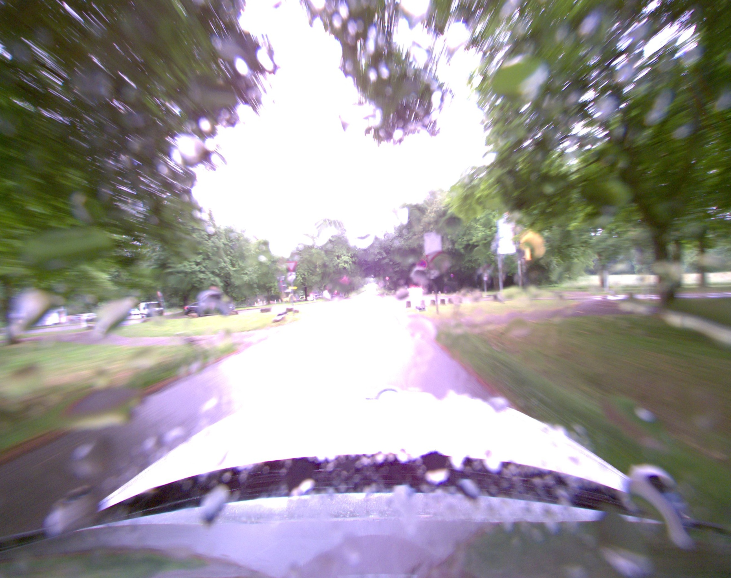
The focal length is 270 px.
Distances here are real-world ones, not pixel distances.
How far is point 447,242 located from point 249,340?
40.2 metres

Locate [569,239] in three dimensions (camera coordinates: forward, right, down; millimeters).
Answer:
(29114, 21139, -5061)

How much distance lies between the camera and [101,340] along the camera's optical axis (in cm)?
1568

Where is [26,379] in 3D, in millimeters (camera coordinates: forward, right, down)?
(7186, -9051, 2385)

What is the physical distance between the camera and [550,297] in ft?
66.8

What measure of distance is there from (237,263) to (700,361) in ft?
154

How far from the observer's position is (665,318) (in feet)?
28.2

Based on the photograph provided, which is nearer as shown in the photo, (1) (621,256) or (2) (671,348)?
(2) (671,348)

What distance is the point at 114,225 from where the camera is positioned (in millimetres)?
7012

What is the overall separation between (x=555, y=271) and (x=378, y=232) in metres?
31.6

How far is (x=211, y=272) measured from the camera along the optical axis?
126 ft

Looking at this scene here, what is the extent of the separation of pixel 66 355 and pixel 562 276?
193ft

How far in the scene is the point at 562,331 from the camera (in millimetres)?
8130

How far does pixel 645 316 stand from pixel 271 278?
152 ft

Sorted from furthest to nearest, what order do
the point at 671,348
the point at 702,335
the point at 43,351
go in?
the point at 43,351 → the point at 702,335 → the point at 671,348

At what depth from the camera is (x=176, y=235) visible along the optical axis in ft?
20.6

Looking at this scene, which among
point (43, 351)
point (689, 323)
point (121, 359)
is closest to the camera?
point (689, 323)

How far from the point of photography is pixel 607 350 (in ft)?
19.5

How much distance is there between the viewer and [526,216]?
13.3 meters

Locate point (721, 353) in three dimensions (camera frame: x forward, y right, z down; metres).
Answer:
(5.04, 6.47, 1.21)

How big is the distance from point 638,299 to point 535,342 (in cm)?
1224

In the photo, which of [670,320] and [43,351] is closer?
[670,320]

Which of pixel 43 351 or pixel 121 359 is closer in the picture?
pixel 121 359
